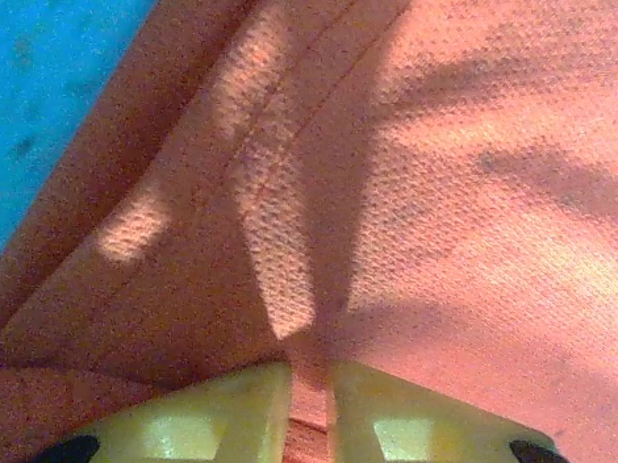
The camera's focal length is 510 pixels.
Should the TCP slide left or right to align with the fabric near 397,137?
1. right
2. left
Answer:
1.
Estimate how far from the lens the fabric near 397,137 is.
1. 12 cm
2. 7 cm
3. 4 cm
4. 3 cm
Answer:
2.
